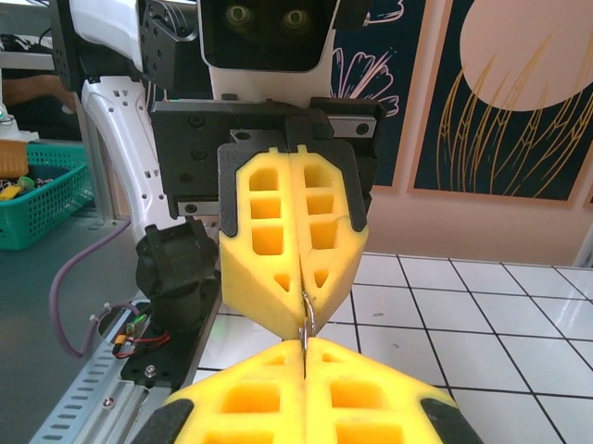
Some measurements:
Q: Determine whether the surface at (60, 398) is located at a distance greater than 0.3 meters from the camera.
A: yes
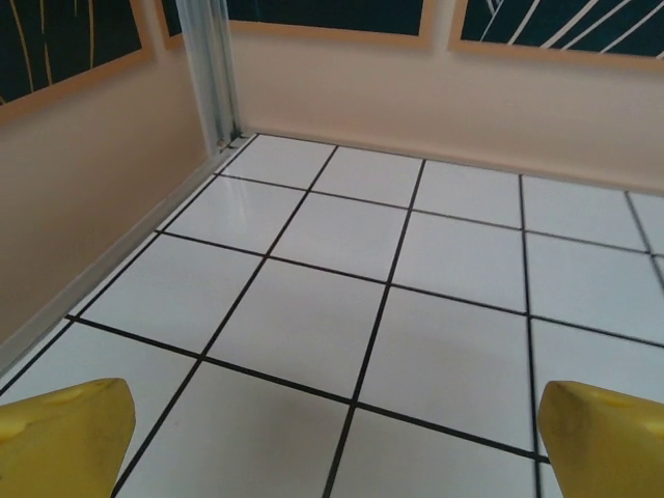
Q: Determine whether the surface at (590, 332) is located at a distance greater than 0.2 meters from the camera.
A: yes
